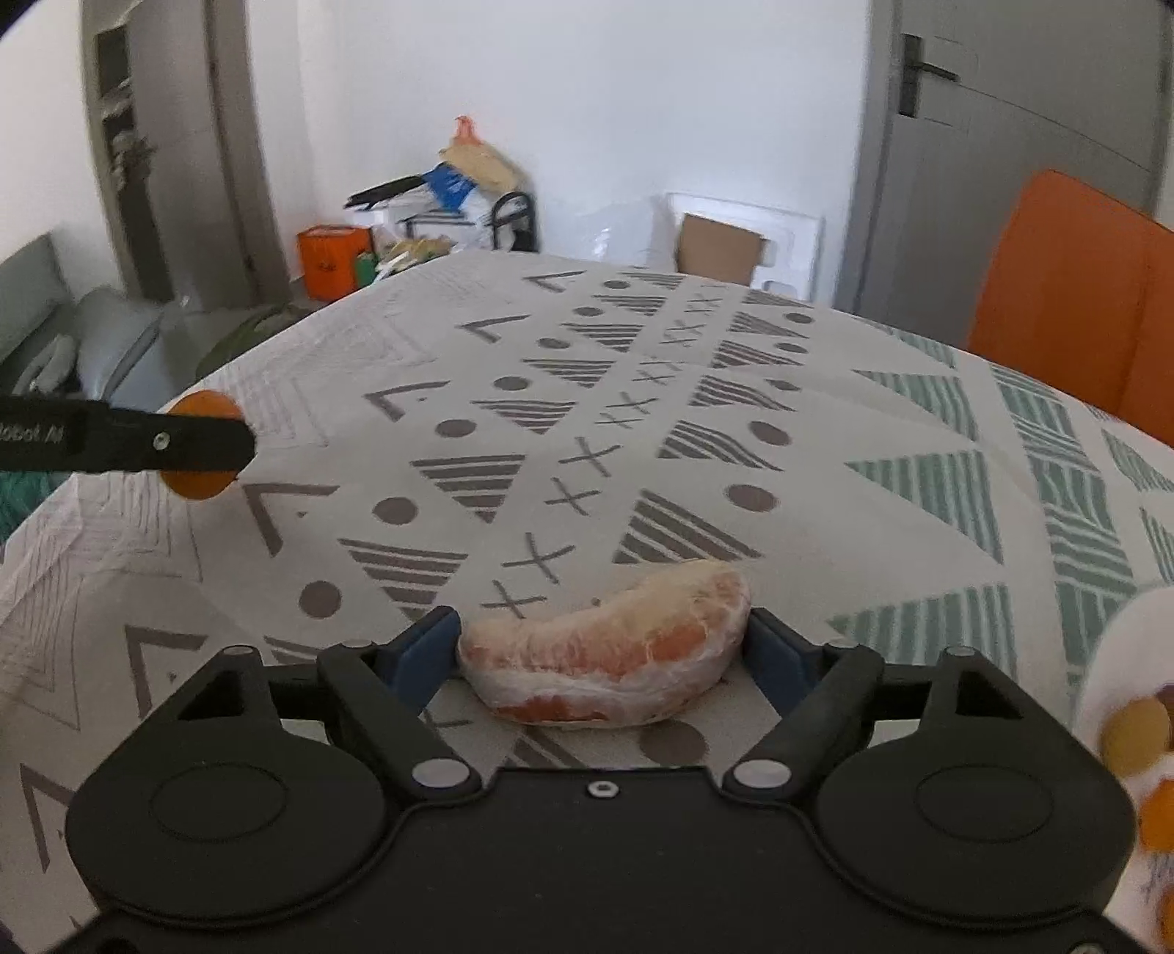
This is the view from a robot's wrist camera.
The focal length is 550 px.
the peeled fruit segment at (x=629, y=660) maximum length ... 6.8cm.
the peeled fruit segment at (x=629, y=660) camera range ... 12.1cm.
